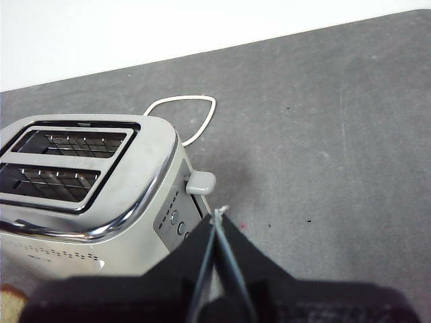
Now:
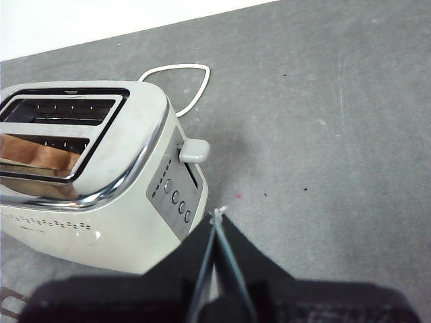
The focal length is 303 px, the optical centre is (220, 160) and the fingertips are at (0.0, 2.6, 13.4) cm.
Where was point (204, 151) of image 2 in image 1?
[210, 183]
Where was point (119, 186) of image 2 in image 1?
[128, 218]
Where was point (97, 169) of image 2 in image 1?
[107, 201]
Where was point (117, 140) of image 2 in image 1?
[128, 173]
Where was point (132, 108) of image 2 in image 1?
[143, 142]
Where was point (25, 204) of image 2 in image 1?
[35, 234]
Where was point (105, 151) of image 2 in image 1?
[116, 183]
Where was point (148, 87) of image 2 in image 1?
[158, 122]
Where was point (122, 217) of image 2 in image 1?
[129, 248]
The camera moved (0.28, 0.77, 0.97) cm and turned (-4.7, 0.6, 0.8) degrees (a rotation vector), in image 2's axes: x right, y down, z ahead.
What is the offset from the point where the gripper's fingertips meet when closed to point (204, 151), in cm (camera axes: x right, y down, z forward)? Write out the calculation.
In image 1: (210, 183)
Lens distortion: small
Corrected for the turn = (210, 183) rotated by (4.7, -0.6, -0.8) degrees = (207, 158)
Shift in y = 158 − 151 = 7 px, too small to triangulate
Estimated depth ≈ 30.8 cm
Right of the camera = (x − centre x) × depth ÷ focal length = (204 − 220) × 30.8 ÷ 303 = -1.6 cm
Down from the camera = (y − centre y) × depth ÷ focal length = (151 − 160) × 30.8 ÷ 303 = -0.9 cm
Offset = (right, down, depth) − fingertips = (-1.6, -0.9, 30.8) − (0.0, 2.6, 13.4) = (-1.6, -3.5, 17.4) cm
Would closing now pinch that exact spot? no
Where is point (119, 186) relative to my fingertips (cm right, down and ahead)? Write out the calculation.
In image 1: (128, 218)
Lens distortion: small
Corrected for the turn = (128, 218) rotated by (4.7, -0.6, -0.8) degrees = (126, 194)
Shift in y = 194 − 186 = 8 px, too small to triangulate
Estimated depth ≈ 24.2 cm
Right of the camera = (x − centre x) × depth ÷ focal length = (119 − 220) × 24.2 ÷ 303 = -8.1 cm
Down from the camera = (y − centre y) × depth ÷ focal length = (186 − 160) × 24.2 ÷ 303 = 2.1 cm
Offset = (right, down, depth) − fingertips = (-8.1, 2.1, 24.2) − (0.0, 2.6, 13.4) = (-8.1, -0.5, 10.8) cm
Would closing now pinch that exact spot? no
